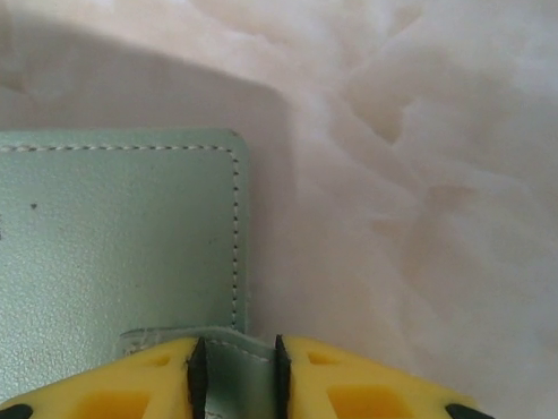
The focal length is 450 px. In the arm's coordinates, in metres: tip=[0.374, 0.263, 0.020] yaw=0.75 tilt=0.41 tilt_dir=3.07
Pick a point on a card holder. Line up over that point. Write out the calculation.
Card holder: at (67, 263)
Where the gripper would land: (240, 357)
Offset right in the picture ≈ -0.035 m
Offset up in the picture ≈ 0.019 m
Picture right, in the arm's axes = (cos(yaw), sin(yaw)) = (cos(0.75), sin(0.75)) = (0.732, 0.682)
Picture up, in the arm's axes = (-sin(yaw), cos(yaw)) = (-0.682, 0.732)
Move = offset right × picture right + offset up × picture up = -0.035 × (0.732, 0.682) + 0.019 × (-0.682, 0.732) = (-0.039, -0.010) m
Goal = tip + move = (0.374, 0.263) + (-0.039, -0.010) = (0.335, 0.253) m
Distance to move = √((-0.039)² + (-0.010)²) = 0.040 m
Lined up to begin with (within 0.02 m)? 0.040 ≥ 0.02, so no
